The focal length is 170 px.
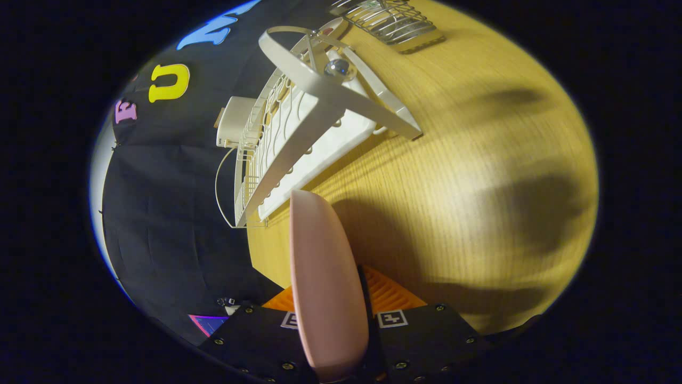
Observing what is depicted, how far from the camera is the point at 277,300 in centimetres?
8.4

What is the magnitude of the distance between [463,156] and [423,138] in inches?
1.36

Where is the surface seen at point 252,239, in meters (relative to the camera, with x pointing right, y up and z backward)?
(-0.325, -0.163, -0.535)

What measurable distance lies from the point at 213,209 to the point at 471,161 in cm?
118.0

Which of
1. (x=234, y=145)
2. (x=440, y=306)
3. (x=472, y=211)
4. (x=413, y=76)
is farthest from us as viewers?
(x=234, y=145)

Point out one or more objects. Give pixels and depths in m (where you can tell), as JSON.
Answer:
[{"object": "white dish rack", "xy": [303, 133], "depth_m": 0.085}, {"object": "pale pink plate", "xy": [325, 277]}, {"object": "white box", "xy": [234, 120], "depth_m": 0.432}, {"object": "wooden table", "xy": [479, 176], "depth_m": 0.083}, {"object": "wire basket", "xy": [391, 21]}]

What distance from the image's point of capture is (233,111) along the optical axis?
435 millimetres

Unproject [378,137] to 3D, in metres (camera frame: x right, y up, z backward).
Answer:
(0.028, 0.062, -0.142)

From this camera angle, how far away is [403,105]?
0.372 ft

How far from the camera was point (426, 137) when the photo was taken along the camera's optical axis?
0.362ft

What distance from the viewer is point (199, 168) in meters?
0.81

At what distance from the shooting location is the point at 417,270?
11.2 cm

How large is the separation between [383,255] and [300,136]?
0.12m

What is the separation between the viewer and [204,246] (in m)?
0.76

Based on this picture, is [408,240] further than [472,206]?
Yes

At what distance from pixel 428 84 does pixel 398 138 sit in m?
0.07

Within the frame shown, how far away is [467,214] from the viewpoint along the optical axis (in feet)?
0.29

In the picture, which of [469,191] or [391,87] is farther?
[391,87]
